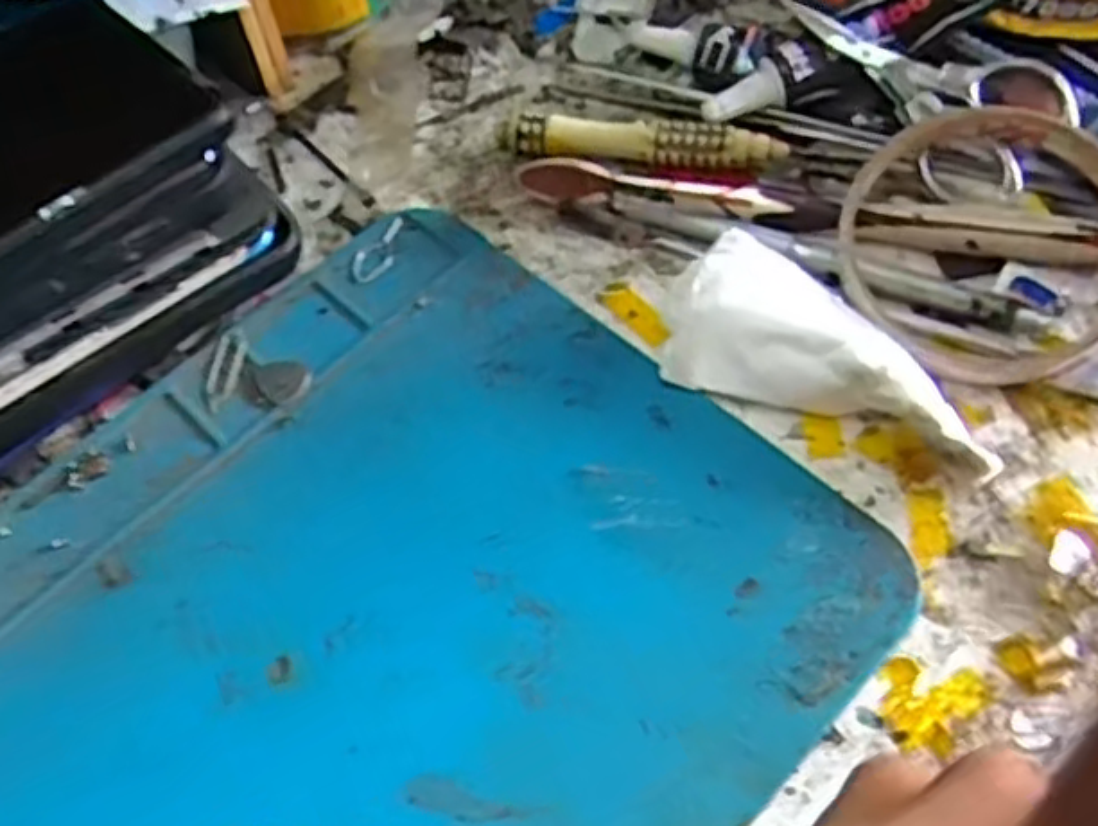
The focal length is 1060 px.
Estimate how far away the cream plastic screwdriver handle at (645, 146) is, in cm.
34.4
